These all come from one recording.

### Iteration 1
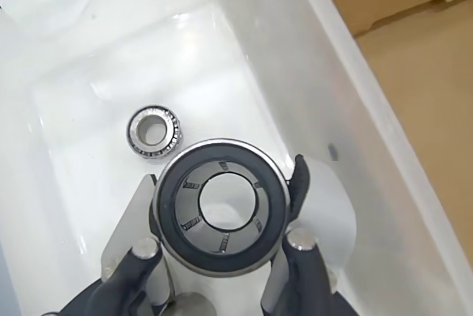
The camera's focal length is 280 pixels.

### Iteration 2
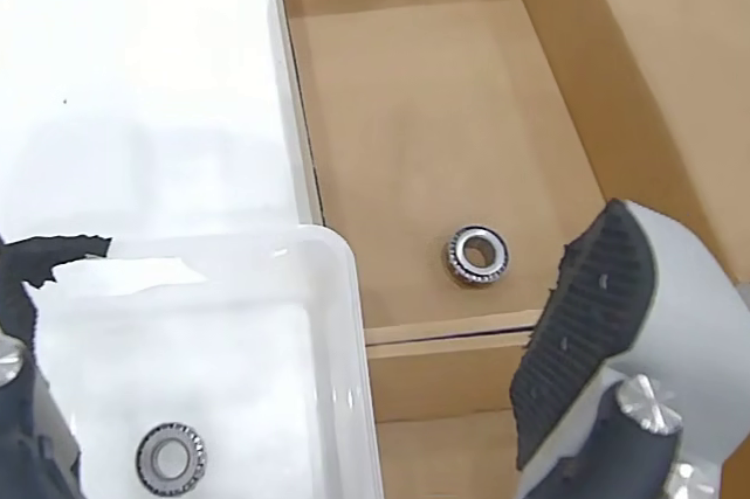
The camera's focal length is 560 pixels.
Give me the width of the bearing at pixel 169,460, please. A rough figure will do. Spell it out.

four centimetres

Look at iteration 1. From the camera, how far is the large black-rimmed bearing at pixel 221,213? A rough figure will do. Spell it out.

eighteen centimetres

